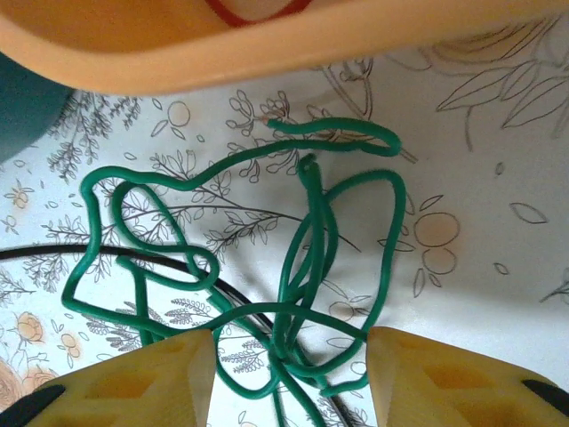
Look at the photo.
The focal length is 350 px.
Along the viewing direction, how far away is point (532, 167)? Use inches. Roughly 3.7 inches
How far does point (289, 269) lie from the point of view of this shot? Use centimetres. Roughly 12.2 centimetres
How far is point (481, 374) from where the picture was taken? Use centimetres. Roughly 6.6 centimetres
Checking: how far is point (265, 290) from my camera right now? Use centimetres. Roughly 12.8 centimetres
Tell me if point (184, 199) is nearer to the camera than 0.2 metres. Yep
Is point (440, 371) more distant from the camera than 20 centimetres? Nope
